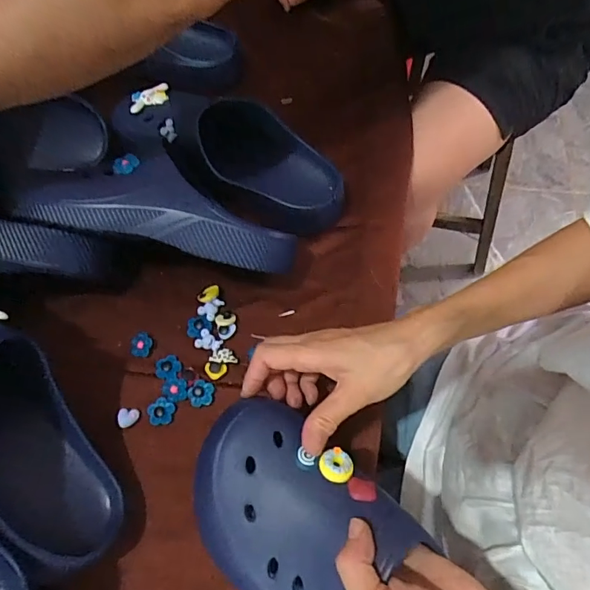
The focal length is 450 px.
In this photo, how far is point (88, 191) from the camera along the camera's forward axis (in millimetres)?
422

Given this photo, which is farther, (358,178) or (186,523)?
(358,178)

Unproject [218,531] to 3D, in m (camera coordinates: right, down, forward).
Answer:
(-0.055, 0.169, 0.324)

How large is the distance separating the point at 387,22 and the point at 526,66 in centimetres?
21.2

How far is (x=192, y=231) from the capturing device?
0.41 m

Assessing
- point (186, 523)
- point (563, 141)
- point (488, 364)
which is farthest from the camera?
point (563, 141)

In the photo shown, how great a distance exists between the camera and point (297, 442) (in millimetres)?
338

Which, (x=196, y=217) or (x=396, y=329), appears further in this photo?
(x=196, y=217)

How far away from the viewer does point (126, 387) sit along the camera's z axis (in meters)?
0.45

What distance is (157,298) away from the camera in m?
0.49

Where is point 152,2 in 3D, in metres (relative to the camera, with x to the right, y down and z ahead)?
(-0.098, -0.201, 0.312)

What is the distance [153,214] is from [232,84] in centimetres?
29.9

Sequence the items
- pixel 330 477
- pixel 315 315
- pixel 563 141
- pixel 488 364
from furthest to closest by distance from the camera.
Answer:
pixel 563 141
pixel 488 364
pixel 315 315
pixel 330 477

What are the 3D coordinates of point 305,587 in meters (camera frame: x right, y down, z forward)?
(0.007, 0.190, 0.295)

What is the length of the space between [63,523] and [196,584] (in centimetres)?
11.7

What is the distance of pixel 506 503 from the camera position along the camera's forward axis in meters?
0.37

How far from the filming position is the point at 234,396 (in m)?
0.44

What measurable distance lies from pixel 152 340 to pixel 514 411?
1.162ft

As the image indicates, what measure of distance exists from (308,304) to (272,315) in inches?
1.55

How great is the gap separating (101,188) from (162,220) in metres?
0.07

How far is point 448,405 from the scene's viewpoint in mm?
502

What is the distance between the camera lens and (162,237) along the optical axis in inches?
16.43

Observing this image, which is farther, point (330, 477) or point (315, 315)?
point (315, 315)
